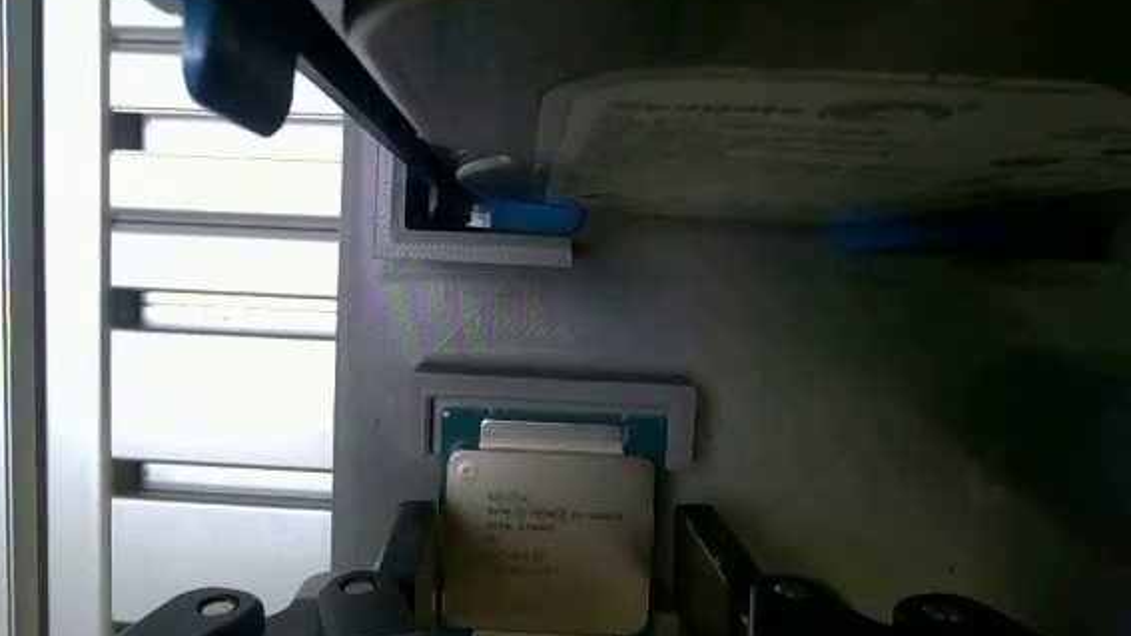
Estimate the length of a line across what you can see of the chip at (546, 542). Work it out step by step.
Real size ≈ 3.5 cm
Edges: (542, 632), (550, 453)
Size in pixels = √((550 - 542)² + (632 - 453)²) = 179 px
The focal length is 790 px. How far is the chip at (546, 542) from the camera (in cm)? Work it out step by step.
Distance from the camera = focal length × real size / size in pixels = 790 × 3.5 / 179 = 15.4 cm
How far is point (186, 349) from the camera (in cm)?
17.6
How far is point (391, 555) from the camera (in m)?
0.124
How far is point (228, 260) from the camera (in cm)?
17.4
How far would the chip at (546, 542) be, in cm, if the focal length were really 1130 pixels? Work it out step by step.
Distance from the camera = focal length × real size / size in pixels = 1130 × 3.5 / 179 = 22.1 cm
